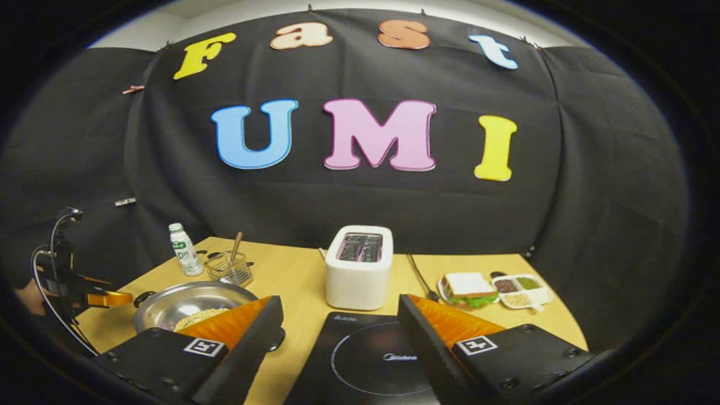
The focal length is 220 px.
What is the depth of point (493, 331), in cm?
7.5
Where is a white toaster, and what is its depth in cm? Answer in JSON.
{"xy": [358, 266], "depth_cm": 37.5}
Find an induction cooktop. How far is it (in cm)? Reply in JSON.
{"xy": [368, 370], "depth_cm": 23.5}
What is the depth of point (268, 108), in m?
0.640
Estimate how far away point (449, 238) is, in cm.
72.9
